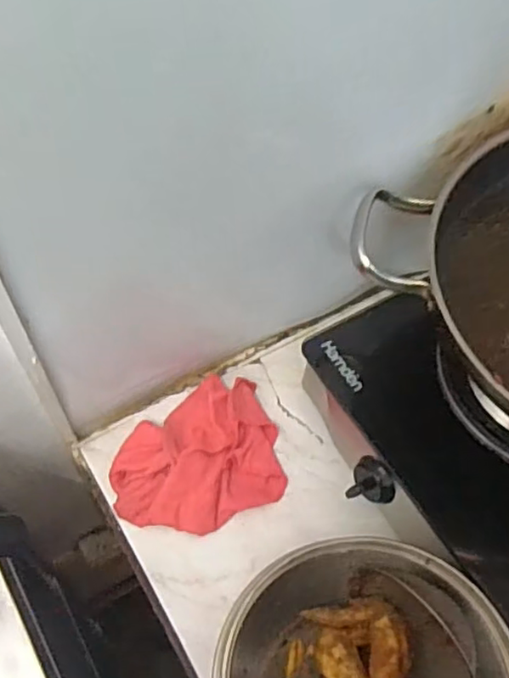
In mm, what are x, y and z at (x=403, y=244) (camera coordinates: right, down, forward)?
(151, -91, 694)

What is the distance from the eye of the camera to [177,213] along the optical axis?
65.1cm

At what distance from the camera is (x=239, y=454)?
2.120 feet

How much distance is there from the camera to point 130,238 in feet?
2.075

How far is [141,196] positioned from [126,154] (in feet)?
0.132

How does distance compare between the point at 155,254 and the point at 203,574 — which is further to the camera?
the point at 155,254

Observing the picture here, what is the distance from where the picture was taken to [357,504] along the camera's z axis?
0.626 m

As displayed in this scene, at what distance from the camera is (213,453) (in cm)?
62.8

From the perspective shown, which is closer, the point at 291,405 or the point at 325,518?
the point at 325,518

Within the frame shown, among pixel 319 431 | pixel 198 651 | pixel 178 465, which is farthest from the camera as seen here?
pixel 319 431

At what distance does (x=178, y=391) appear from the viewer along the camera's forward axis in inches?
28.09

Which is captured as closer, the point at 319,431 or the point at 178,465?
the point at 178,465

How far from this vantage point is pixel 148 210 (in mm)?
636

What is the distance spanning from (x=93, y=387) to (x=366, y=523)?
1.018 feet

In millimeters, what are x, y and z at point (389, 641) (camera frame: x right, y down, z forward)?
(112, 248, 492)

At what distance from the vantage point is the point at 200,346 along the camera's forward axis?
70.6 centimetres

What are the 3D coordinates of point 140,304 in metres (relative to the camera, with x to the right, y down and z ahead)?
(-0.118, -0.033, 0.657)

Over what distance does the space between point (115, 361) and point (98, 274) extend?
0.292ft

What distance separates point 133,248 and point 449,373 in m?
0.327

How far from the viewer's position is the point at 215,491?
2.019ft

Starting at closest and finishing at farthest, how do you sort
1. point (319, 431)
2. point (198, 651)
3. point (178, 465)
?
point (198, 651), point (178, 465), point (319, 431)

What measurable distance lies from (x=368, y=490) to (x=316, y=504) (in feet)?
0.208

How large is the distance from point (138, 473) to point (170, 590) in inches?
4.75
